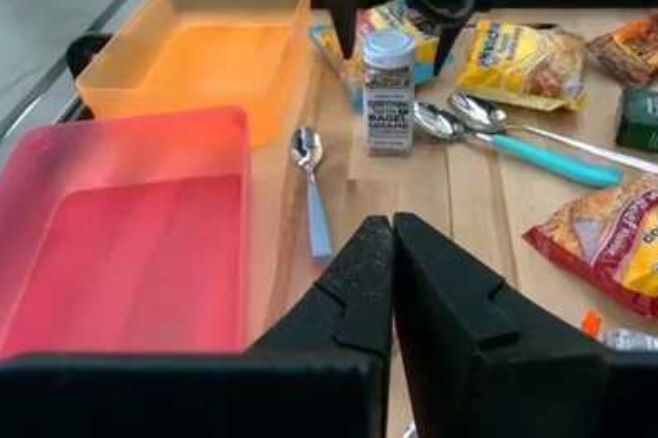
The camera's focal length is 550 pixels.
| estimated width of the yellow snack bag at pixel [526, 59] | 10.8 cm |
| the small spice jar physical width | 4.2 cm |
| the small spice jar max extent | 11.1 cm |
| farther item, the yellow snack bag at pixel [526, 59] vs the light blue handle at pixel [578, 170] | the yellow snack bag |
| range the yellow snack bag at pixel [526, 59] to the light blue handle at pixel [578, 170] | 13.7 cm |
